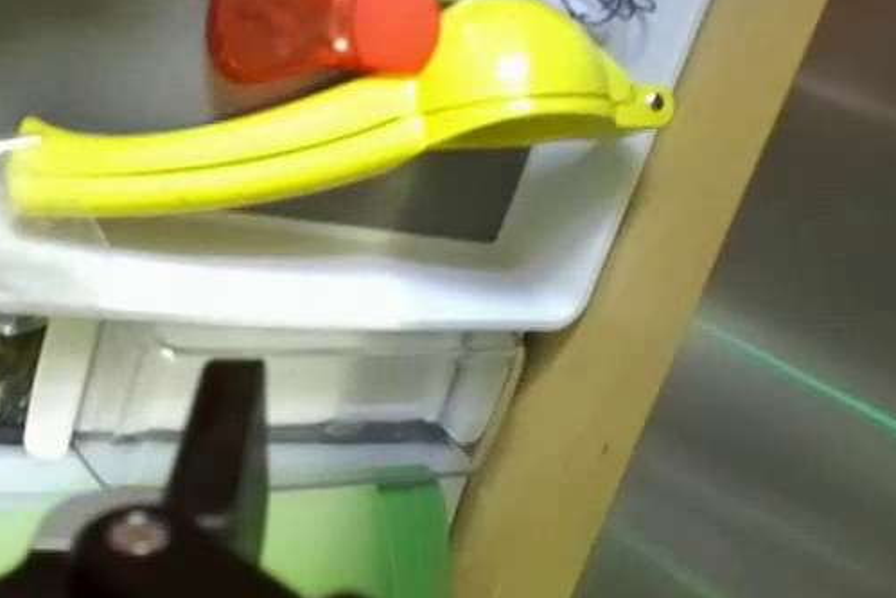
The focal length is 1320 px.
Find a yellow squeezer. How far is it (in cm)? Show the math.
Pixel: (521, 85)
Edges: (7, 168), (606, 55)
Span in the image = sqrt((606 - 7)^2 + (168 - 55)^2) = 610 px
True span ≈ 20.6 cm
Depth = focal length * true span / span in the image = 1320 * 20.6 / 610 = 44.6 cm
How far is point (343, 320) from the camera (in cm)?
47.2
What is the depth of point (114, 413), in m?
0.455
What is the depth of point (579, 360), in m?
0.540
